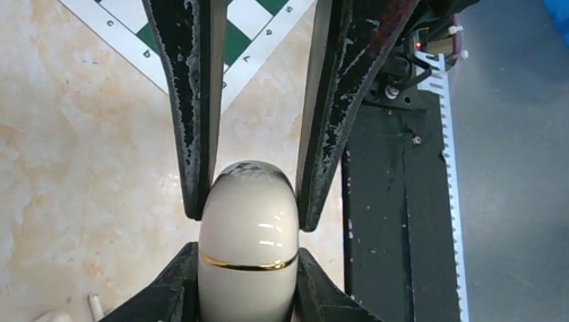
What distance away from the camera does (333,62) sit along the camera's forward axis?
0.102 metres

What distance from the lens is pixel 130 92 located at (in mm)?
381

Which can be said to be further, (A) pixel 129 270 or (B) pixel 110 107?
(B) pixel 110 107

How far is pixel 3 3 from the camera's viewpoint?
1.167 feet

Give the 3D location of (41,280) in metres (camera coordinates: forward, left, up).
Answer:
(0.313, 0.165, -0.081)

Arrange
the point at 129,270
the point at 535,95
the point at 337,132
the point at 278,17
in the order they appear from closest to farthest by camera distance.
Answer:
1. the point at 337,132
2. the point at 129,270
3. the point at 278,17
4. the point at 535,95

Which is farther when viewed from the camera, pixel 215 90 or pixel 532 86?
pixel 532 86

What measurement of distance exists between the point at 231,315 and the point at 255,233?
0.058 ft

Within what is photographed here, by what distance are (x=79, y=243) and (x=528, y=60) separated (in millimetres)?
545

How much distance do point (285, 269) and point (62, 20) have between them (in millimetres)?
346

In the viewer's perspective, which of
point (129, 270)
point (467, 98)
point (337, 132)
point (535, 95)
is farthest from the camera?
point (535, 95)

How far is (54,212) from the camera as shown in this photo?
1.080ft

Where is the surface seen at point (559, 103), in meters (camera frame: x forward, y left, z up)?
(0.615, -0.327, 0.068)

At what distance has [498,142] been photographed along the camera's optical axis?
0.548 m

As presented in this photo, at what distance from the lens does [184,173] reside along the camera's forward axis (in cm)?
11.6

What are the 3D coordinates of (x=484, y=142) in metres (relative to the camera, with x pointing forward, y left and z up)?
(0.539, -0.211, 0.018)

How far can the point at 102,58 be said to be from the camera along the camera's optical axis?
1.241 ft

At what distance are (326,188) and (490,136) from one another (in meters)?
0.476

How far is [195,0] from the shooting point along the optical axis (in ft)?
0.311

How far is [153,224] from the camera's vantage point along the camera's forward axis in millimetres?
359

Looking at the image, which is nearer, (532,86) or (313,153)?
(313,153)

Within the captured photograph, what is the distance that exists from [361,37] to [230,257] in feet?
0.166

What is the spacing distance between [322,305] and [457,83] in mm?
499
